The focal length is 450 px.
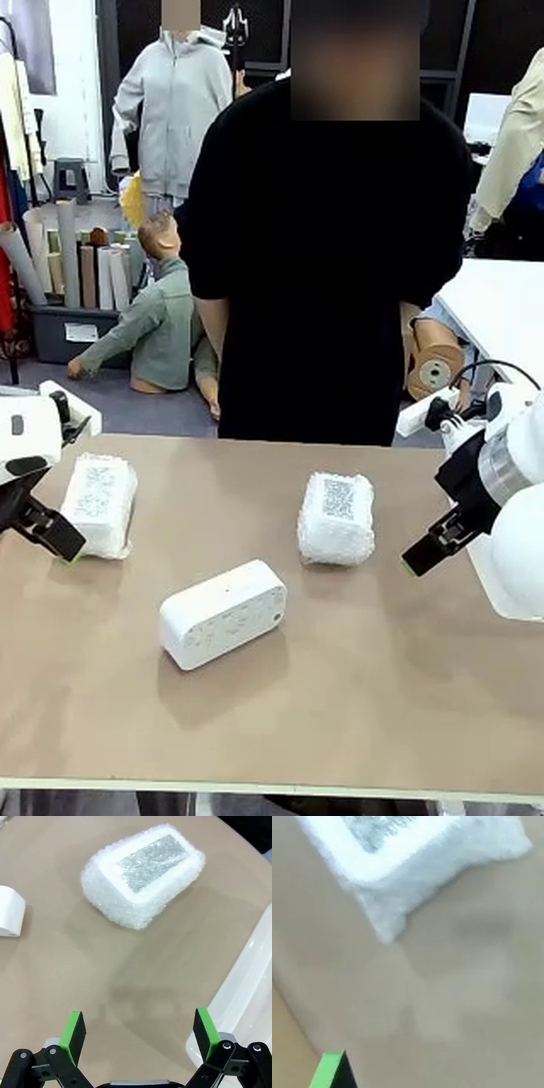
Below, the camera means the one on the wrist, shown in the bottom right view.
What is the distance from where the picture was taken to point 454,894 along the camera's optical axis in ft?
0.812

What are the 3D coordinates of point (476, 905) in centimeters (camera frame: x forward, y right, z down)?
(24.4, 3.7, -2.5)

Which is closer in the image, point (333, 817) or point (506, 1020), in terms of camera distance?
point (333, 817)

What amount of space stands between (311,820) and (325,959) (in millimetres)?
89

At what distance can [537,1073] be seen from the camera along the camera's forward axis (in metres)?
0.232

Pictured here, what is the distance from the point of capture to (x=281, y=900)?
0.911 ft

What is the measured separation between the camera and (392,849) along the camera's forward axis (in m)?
0.200

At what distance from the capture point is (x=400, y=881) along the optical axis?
208mm

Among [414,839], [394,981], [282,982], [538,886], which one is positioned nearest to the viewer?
[414,839]

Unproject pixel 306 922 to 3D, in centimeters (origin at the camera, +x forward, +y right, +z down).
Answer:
(27.2, -6.3, -1.8)

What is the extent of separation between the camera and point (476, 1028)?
24.2cm

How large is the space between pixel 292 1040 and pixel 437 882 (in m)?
0.125

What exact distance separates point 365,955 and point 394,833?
0.275 feet

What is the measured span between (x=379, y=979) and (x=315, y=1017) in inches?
1.87

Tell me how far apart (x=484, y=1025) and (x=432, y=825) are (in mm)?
111

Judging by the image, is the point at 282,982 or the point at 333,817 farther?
the point at 282,982

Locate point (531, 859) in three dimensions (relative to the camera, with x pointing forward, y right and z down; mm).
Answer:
(236, 67, -50)

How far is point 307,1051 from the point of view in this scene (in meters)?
0.264

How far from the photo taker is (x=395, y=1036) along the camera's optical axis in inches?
10.02

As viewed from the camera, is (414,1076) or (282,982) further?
(282,982)

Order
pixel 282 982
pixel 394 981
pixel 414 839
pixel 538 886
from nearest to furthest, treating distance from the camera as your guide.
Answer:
pixel 414 839, pixel 538 886, pixel 394 981, pixel 282 982

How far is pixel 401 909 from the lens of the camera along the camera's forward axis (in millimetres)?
230

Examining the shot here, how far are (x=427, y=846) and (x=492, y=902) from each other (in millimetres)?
61
